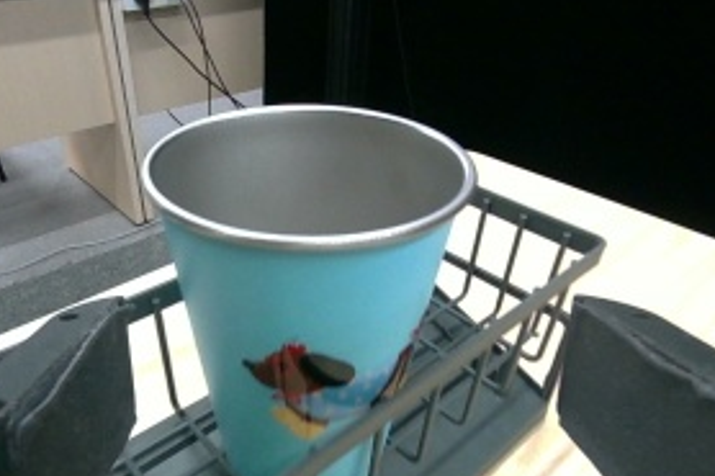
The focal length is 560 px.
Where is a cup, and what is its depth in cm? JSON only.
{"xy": [312, 297], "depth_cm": 12.8}
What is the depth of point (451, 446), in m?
0.249
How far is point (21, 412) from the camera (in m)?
0.065
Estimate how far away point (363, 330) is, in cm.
13.7
